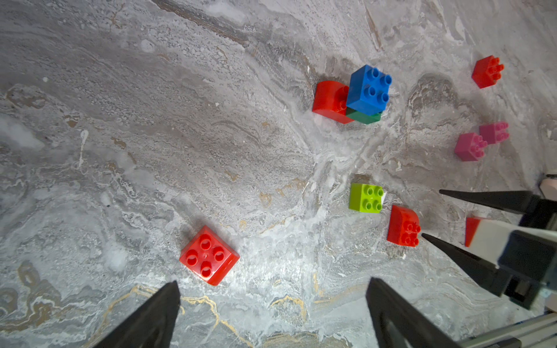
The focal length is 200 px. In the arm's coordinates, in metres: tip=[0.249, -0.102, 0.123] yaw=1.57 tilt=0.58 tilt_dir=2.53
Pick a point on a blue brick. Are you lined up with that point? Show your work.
Blue brick: at (369, 90)
Where the gripper would land: (235, 230)
Offset right in the image ≈ 0.107 m
Offset up in the image ≈ 0.121 m
Image right, in the arm's axes = (cos(yaw), sin(yaw)) = (cos(1.57), sin(1.57)) = (0.001, 1.000)
Image up, in the arm's axes = (-sin(yaw), cos(yaw)) = (-1.000, 0.001)
Move = offset right × image right + offset up × image up = 0.107 × (0.001, 1.000) + 0.121 × (-1.000, 0.001) = (-0.121, 0.107) m
Target = tip + move = (0.249, -0.102) + (-0.121, 0.107) = (0.128, 0.005) m
Distance to move = √((-0.121)² + 0.107²) = 0.162 m
Lined up (within 0.02 m)? 0.162 ≥ 0.02, so no
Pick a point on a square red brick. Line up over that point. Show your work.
Square red brick: at (209, 254)
Where the gripper would land: (235, 230)
Offset right in the image ≈ -0.025 m
Offset up in the image ≈ -0.013 m
Image right, in the arm's axes = (cos(yaw), sin(yaw)) = (cos(1.57), sin(1.57)) = (0.001, 1.000)
Image up, in the arm's axes = (-sin(yaw), cos(yaw)) = (-1.000, 0.001)
Move = offset right × image right + offset up × image up = -0.025 × (0.001, 1.000) + (-0.013) × (-1.000, 0.001) = (0.013, -0.025) m
Target = tip + move = (0.249, -0.102) + (0.013, -0.025) = (0.262, -0.127) m
Distance to move = √(0.013² + (-0.025)²) = 0.028 m
Lined up to begin with (within 0.02 m)? 0.028 ≥ 0.02, so no
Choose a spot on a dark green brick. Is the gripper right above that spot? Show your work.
Dark green brick: at (363, 117)
Where the gripper would land: (235, 230)
Offset right in the image ≈ 0.132 m
Offset up in the image ≈ 0.109 m
Image right, in the arm's axes = (cos(yaw), sin(yaw)) = (cos(1.57), sin(1.57)) = (0.001, 1.000)
Image up, in the arm's axes = (-sin(yaw), cos(yaw)) = (-1.000, 0.001)
Move = offset right × image right + offset up × image up = 0.132 × (0.001, 1.000) + 0.109 × (-1.000, 0.001) = (-0.109, 0.132) m
Target = tip + move = (0.249, -0.102) + (-0.109, 0.132) = (0.140, 0.030) m
Distance to move = √((-0.109)² + 0.132²) = 0.171 m
Lined up (within 0.02 m)? 0.171 ≥ 0.02, so no
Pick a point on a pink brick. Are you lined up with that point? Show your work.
Pink brick: at (470, 146)
Where the gripper would land: (235, 230)
Offset right in the image ≈ 0.351 m
Offset up in the image ≈ 0.091 m
Image right, in the arm's axes = (cos(yaw), sin(yaw)) = (cos(1.57), sin(1.57)) = (0.001, 1.000)
Image up, in the arm's axes = (-sin(yaw), cos(yaw)) = (-1.000, 0.001)
Move = offset right × image right + offset up × image up = 0.351 × (0.001, 1.000) + 0.091 × (-1.000, 0.001) = (-0.091, 0.351) m
Target = tip + move = (0.249, -0.102) + (-0.091, 0.351) = (0.158, 0.249) m
Distance to move = √((-0.091)² + 0.351²) = 0.363 m
Lined up (within 0.02 m)? 0.363 ≥ 0.02, so no
